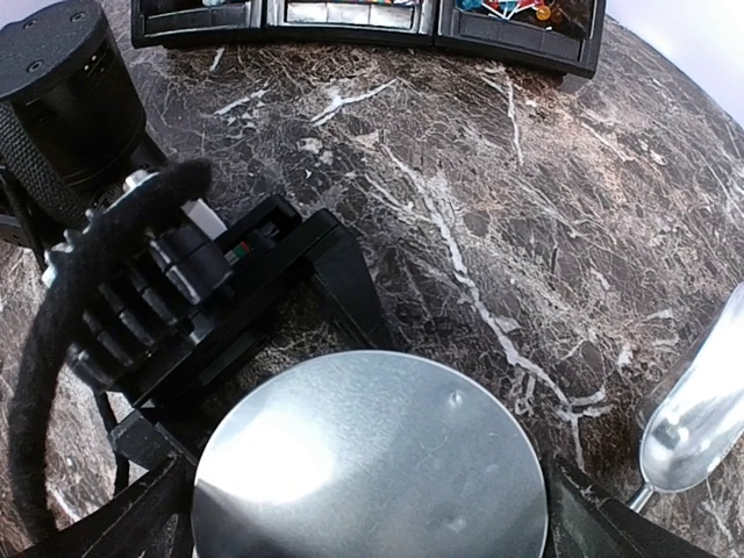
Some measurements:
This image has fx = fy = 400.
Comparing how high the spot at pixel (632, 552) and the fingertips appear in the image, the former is lower.
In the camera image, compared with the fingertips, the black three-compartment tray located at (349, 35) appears higher.
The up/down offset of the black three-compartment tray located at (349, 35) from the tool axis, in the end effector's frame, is 137 mm up.
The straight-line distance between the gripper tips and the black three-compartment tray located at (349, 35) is 272 mm.
